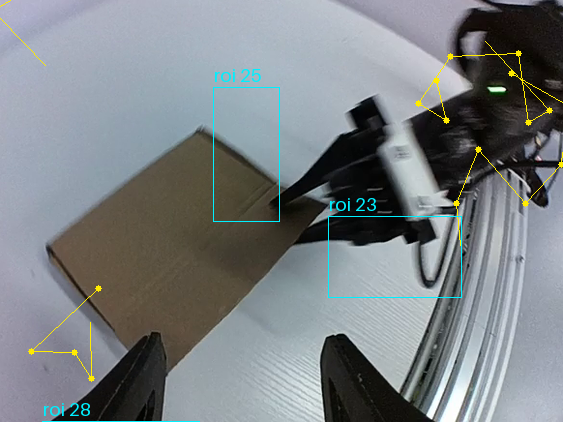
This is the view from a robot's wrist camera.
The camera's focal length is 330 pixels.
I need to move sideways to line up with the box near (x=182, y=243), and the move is 2 inches to the left.
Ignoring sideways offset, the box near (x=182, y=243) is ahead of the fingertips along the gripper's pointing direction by 6 inches.
